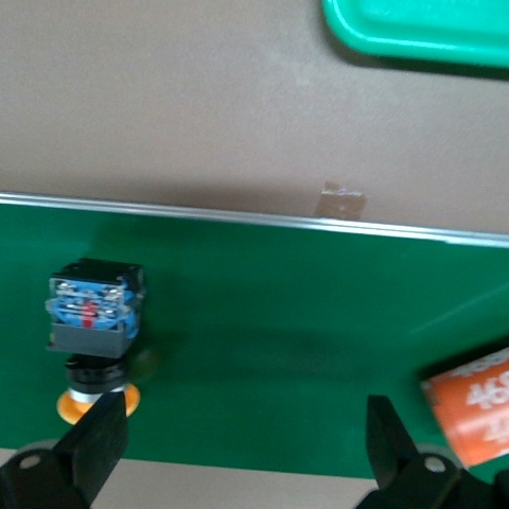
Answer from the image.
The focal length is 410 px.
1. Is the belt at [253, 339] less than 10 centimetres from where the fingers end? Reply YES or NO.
YES
